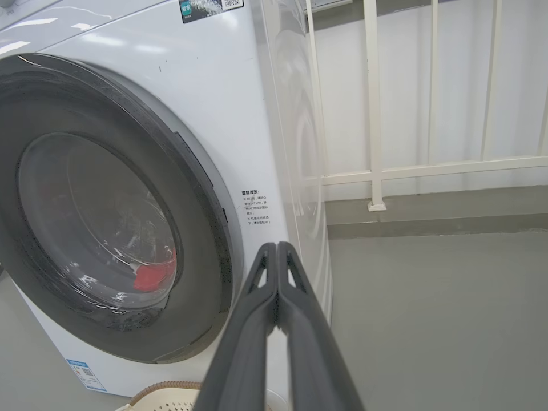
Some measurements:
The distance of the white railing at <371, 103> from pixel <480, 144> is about 0.459 meters.
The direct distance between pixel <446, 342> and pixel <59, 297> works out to 0.820 meters.
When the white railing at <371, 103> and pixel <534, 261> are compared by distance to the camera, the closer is pixel <534, 261>.
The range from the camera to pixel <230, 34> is 0.276 meters.
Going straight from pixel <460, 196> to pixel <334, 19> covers 0.852 meters.
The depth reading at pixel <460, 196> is 1.156 meters.
